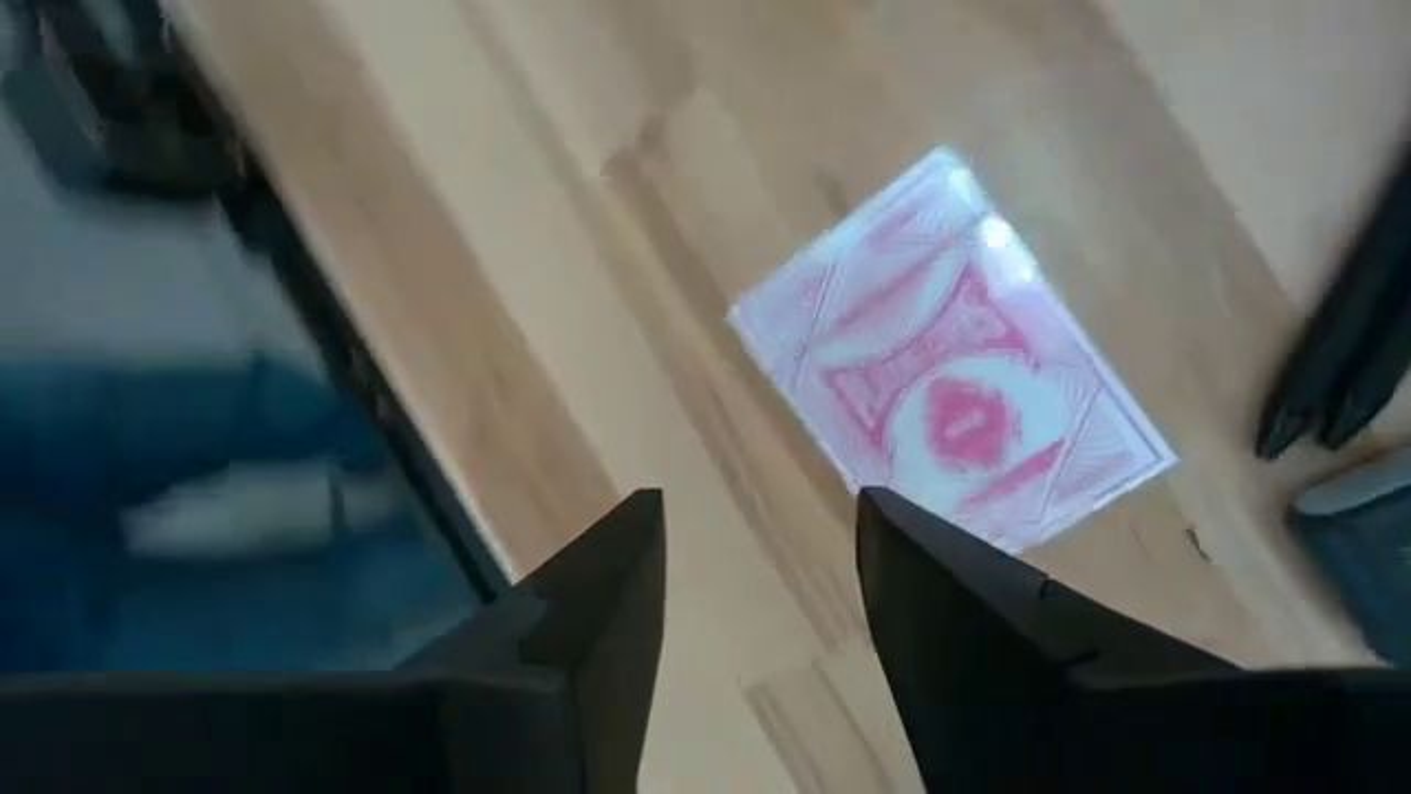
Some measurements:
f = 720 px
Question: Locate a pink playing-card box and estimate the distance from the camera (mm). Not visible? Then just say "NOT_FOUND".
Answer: (x=953, y=351), 171 mm

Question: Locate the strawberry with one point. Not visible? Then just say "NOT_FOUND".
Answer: NOT_FOUND

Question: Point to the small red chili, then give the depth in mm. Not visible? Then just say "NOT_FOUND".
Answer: NOT_FOUND

